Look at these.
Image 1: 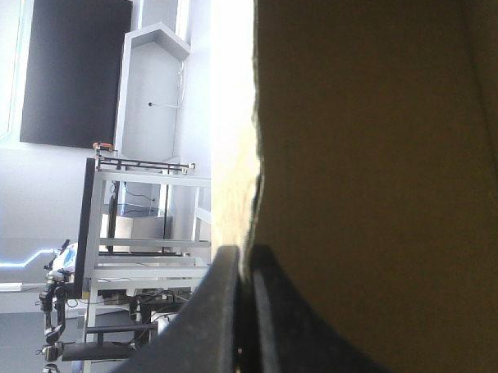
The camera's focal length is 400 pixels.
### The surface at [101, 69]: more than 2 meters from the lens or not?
Yep

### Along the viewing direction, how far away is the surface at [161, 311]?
2.71 meters

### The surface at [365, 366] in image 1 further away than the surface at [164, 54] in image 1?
Nope

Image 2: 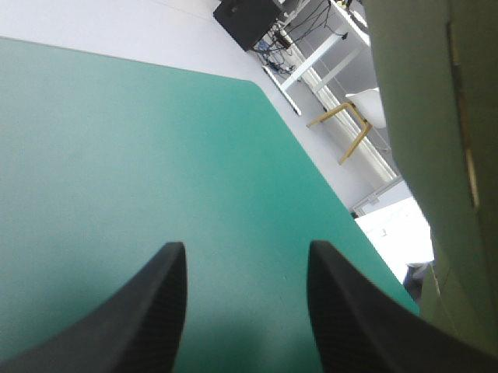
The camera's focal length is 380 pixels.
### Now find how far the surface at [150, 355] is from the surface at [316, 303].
0.05 meters

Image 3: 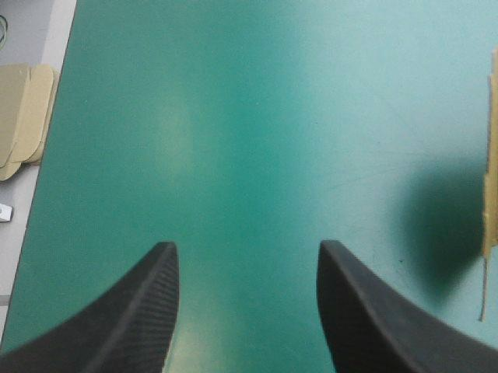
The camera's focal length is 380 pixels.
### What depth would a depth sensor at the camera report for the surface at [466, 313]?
0.32 meters

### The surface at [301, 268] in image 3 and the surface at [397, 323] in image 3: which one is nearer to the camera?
The surface at [397, 323] in image 3

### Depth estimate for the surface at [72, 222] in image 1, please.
5.15 meters

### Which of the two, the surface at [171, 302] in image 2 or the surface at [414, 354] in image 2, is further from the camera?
The surface at [171, 302] in image 2

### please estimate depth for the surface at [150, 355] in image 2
0.08 meters

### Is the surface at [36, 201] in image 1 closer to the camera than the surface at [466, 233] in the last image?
Nope

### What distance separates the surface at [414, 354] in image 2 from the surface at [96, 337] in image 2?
0.05 meters

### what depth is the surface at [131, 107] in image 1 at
5.23 meters

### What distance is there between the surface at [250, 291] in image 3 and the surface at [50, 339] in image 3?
0.31 meters

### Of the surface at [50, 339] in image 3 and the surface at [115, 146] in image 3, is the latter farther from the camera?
Yep

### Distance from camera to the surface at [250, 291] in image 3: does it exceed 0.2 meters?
Yep

